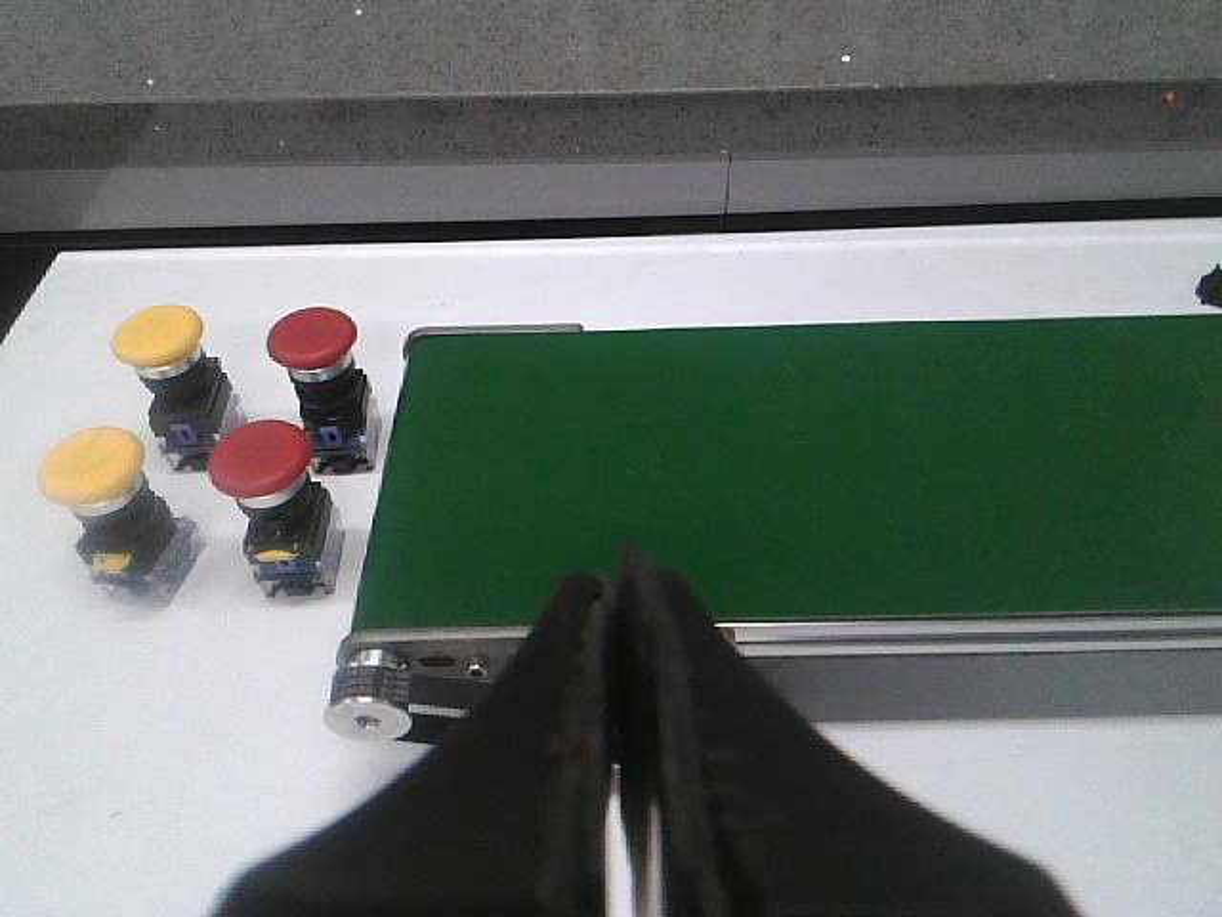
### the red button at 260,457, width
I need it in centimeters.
I'd estimate 3.8 cm.

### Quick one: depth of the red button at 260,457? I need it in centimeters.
It's roughly 36.1 cm from the lens.

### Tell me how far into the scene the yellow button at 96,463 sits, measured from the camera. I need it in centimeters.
Maybe 36.1 cm.

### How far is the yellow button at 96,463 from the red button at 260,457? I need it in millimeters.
Estimated: 63 mm.

